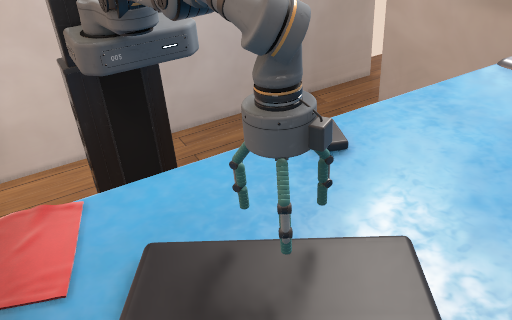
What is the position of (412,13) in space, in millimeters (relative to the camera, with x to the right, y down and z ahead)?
(847, -793, 2459)

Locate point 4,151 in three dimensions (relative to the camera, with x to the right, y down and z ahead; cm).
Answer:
(-128.5, -4.3, 232.0)

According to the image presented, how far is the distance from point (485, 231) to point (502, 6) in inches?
63.85

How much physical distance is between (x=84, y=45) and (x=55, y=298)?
57.3 cm

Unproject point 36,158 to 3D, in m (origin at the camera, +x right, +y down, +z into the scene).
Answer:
(-1.167, -0.008, 2.415)

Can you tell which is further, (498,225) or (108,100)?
(108,100)

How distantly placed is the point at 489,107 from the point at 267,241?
30.57 inches

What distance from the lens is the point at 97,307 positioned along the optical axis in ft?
2.257

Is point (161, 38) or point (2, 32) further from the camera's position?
point (2, 32)

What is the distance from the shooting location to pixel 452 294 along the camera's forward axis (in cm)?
66.5

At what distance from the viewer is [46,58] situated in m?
2.229

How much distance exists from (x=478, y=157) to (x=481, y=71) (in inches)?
20.85

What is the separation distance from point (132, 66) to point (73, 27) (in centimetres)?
21.8

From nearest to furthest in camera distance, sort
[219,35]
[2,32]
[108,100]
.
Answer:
[108,100] → [2,32] → [219,35]

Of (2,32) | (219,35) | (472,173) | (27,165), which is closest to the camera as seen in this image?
(472,173)

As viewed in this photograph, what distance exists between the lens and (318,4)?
9.379 feet

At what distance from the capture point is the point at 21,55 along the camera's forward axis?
85.42 inches

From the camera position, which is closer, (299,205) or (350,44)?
(299,205)

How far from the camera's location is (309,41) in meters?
2.947

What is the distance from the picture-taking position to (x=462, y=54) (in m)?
2.259

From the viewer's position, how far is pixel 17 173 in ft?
7.874

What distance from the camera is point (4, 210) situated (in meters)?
2.169

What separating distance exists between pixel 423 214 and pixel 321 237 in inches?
7.74
